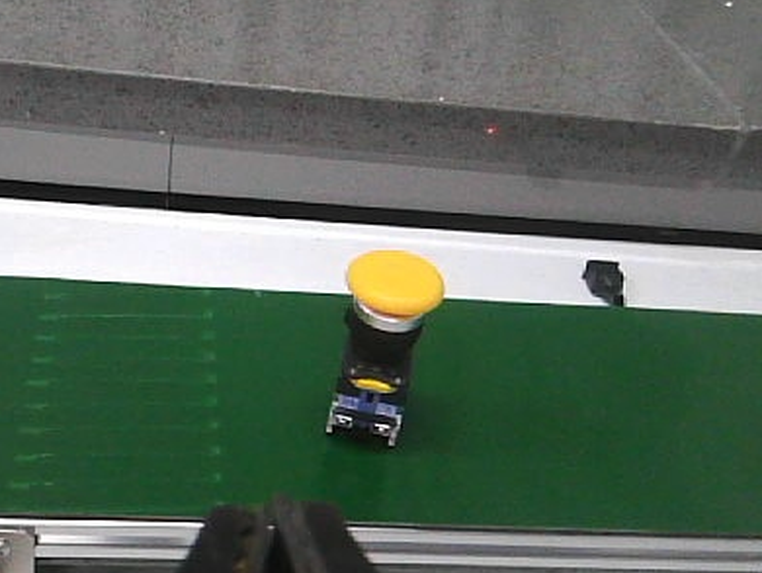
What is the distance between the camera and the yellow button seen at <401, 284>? 35.1 centimetres
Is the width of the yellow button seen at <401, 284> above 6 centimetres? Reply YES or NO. NO
